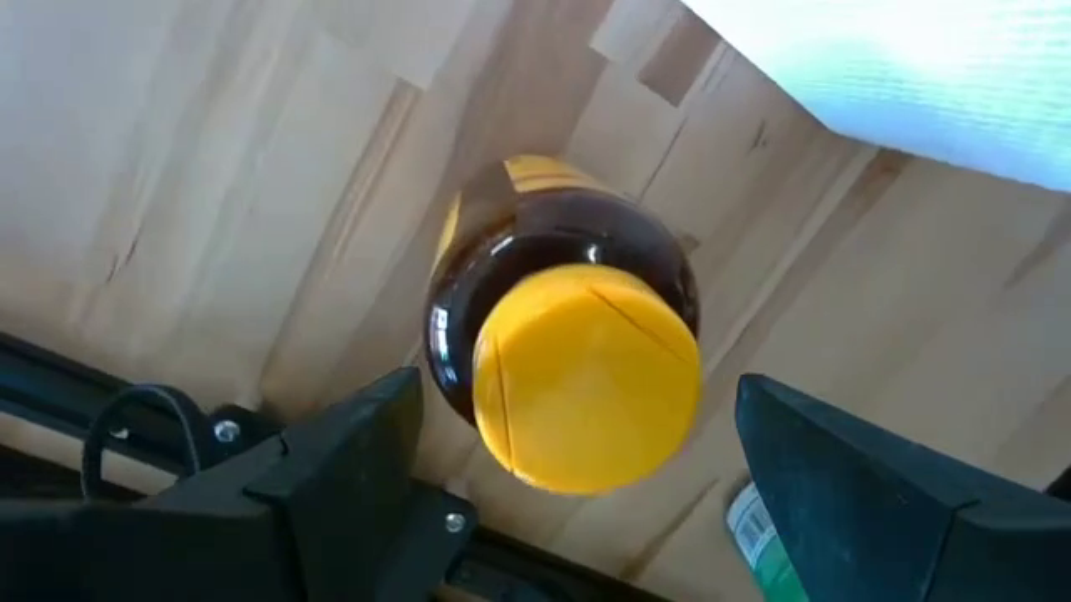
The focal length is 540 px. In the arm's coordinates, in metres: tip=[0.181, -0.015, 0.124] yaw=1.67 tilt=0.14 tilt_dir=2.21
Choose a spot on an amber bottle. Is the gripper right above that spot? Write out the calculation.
Amber bottle: at (561, 362)
Where the gripper would land: (589, 400)
Error right in the image ≈ -0.007 m
Error up in the image ≈ 0.011 m
Image right, in the arm's axes = (cos(yaw), sin(yaw)) = (cos(1.67), sin(1.67)) = (-0.099, 0.995)
Image up, in the arm's axes = (-sin(yaw), cos(yaw)) = (-0.995, -0.099)
Move = error right × image right + error up × image up = -0.007 × (-0.099, 0.995) + 0.011 × (-0.995, -0.099) = (-0.010, -0.008) m
New position = tip + move = (0.181, -0.015) + (-0.010, -0.008) = (0.171, -0.023) m
Length of the move = √((-0.010)² + (-0.008)²) = 0.013 m
Lined up (within 0.02 m)? 0.013 < 0.02, so yes
